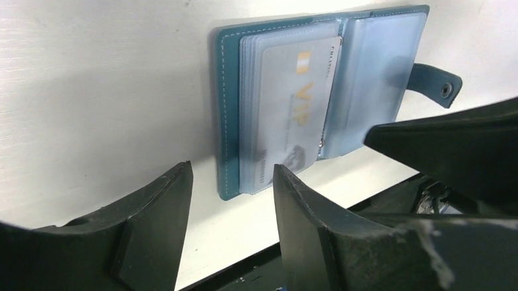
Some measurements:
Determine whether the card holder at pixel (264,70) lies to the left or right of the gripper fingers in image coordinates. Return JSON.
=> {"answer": "right"}
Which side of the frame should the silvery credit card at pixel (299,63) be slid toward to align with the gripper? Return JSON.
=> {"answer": "left"}
